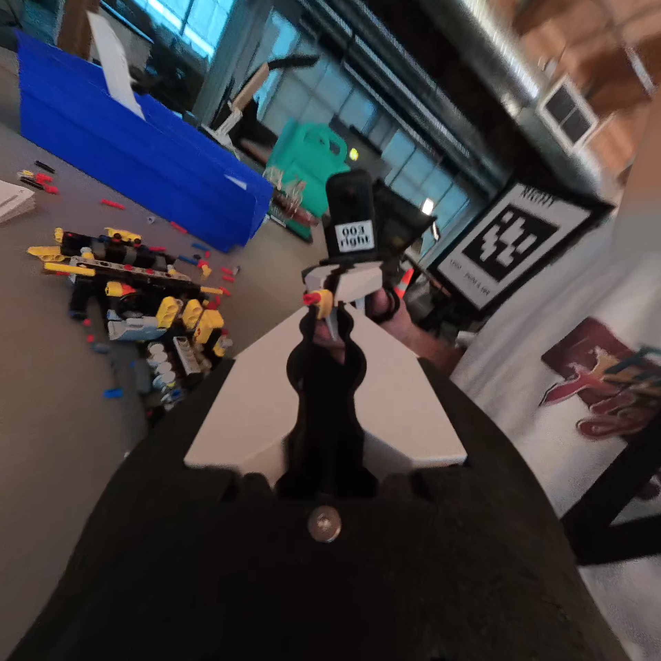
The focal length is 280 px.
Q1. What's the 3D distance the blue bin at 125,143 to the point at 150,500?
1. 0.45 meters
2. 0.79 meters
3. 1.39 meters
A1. 1

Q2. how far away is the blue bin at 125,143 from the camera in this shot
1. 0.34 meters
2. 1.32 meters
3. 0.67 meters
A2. 1

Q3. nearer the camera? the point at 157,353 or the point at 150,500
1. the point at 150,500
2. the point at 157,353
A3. 1

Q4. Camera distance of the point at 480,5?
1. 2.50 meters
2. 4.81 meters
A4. 1

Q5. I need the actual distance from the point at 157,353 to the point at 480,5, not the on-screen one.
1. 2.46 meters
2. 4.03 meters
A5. 2

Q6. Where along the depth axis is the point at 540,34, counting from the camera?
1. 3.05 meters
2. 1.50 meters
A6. 1

